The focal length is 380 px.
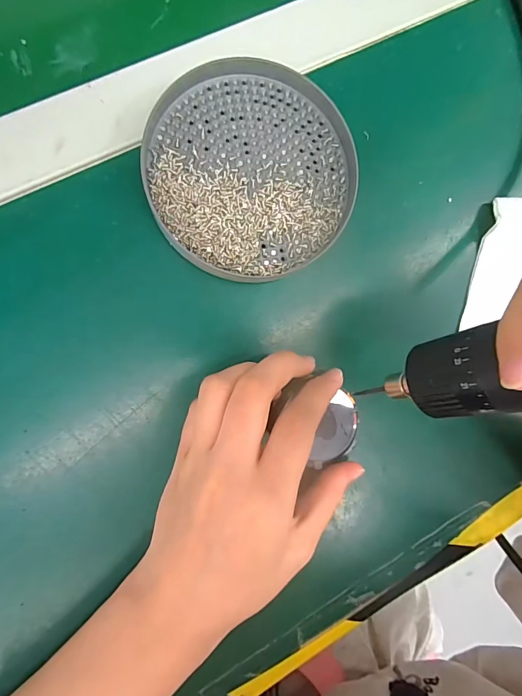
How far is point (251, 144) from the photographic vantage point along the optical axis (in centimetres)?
21.3

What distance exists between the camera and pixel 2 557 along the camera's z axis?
75.3 cm

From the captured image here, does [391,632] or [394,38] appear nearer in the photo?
[394,38]

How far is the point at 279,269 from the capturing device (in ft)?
0.69

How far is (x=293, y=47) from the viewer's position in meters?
0.22

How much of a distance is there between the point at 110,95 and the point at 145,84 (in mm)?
20

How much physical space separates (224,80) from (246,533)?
0.23 m

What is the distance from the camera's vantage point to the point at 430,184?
0.24 metres

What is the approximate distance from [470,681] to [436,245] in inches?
11.14

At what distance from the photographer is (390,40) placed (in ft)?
0.78

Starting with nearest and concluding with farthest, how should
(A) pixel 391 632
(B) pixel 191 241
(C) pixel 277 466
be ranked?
(C) pixel 277 466, (B) pixel 191 241, (A) pixel 391 632

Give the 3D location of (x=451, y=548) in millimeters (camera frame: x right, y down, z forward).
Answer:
(119, 126, 240)

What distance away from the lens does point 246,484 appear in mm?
162

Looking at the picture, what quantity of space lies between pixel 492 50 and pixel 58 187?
0.28 metres

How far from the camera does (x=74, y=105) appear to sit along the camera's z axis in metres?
0.21

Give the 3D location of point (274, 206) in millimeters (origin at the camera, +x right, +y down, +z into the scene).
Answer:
(8, -78, 212)

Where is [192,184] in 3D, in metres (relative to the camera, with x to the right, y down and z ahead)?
(-0.037, -0.088, 0.205)

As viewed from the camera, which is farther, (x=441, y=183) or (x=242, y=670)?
(x=441, y=183)

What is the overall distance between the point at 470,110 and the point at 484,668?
0.40 m

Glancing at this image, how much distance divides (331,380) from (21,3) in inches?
30.20

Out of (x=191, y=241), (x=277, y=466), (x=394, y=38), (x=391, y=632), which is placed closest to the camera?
(x=277, y=466)

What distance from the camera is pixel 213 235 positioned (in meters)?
0.21
